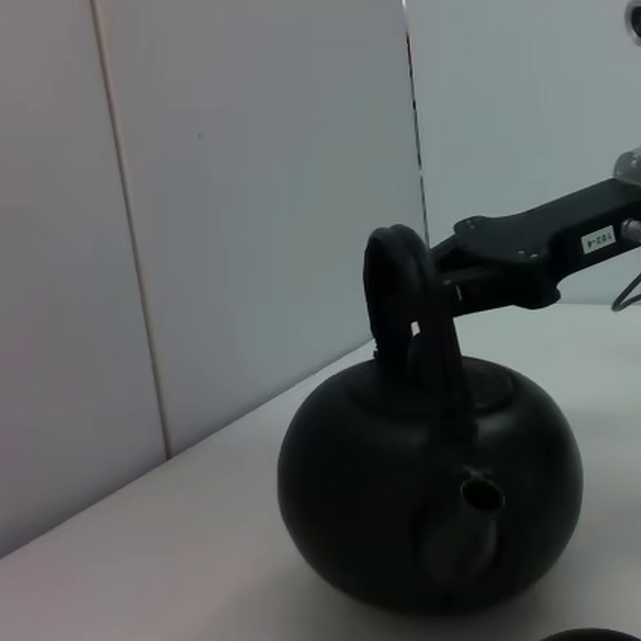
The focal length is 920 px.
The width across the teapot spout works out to 26 millimeters.
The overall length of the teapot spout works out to 43 millimeters.
